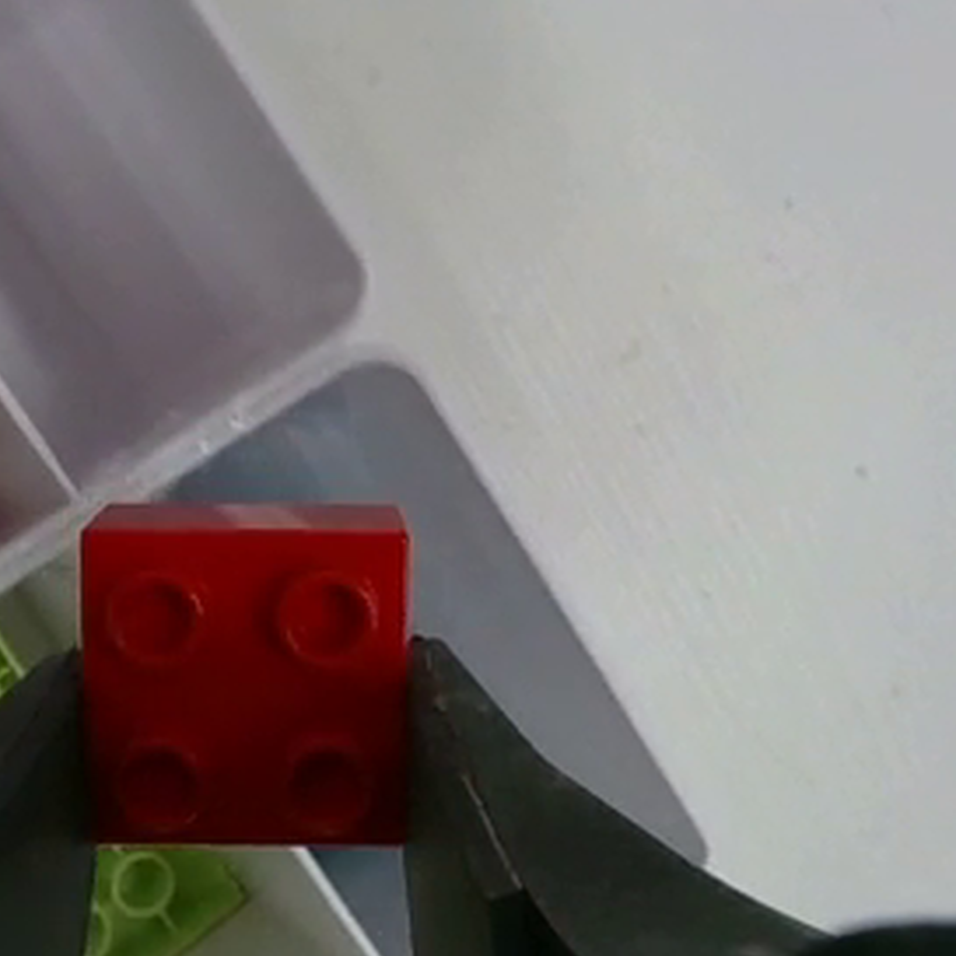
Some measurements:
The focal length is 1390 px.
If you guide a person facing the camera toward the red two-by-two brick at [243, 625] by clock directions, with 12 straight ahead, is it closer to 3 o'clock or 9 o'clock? 3 o'clock
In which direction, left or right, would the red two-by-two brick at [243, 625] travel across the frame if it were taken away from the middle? left
